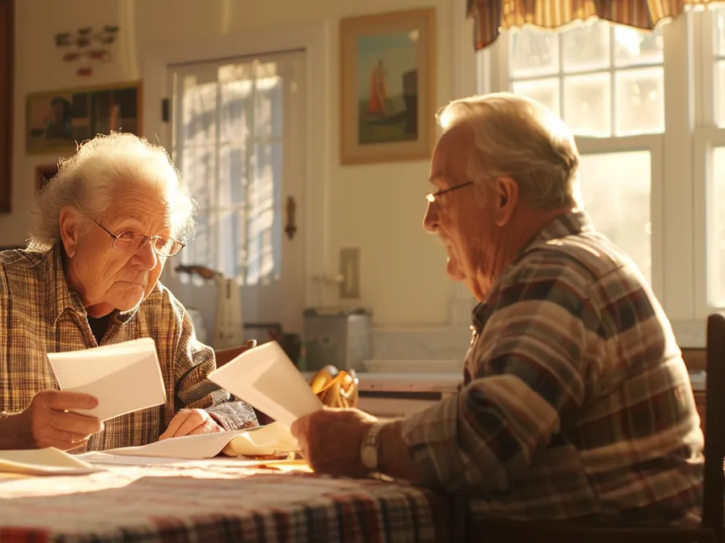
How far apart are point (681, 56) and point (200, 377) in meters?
2.29

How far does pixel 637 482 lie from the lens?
1.44m

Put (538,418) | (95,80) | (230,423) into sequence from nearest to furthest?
1. (538,418)
2. (230,423)
3. (95,80)

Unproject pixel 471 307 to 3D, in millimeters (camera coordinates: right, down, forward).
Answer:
(337, 112, 4255)

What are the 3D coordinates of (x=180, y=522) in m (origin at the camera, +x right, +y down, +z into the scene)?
(-0.15, 0.21, 1.10)

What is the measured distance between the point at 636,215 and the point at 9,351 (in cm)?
251

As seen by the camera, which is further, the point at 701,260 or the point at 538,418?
the point at 701,260

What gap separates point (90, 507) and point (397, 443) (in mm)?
379

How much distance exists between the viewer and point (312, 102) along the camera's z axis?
455 cm

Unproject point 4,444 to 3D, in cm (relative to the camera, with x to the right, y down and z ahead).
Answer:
(-49, 24, 184)

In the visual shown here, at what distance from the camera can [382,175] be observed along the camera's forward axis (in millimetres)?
4427

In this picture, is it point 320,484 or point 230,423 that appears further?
point 230,423

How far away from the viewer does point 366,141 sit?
14.6 feet

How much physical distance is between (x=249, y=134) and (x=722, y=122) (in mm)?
1583

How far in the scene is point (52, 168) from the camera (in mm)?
5125

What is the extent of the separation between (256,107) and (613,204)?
1.28 m

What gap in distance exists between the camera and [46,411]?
5.70ft

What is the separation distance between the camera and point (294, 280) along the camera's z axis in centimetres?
457

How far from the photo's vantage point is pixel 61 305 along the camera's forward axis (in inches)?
87.0

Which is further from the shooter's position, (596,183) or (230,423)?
(596,183)

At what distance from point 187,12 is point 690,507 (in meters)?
3.72

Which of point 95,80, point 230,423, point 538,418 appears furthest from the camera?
point 95,80

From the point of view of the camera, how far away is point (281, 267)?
4.61 m
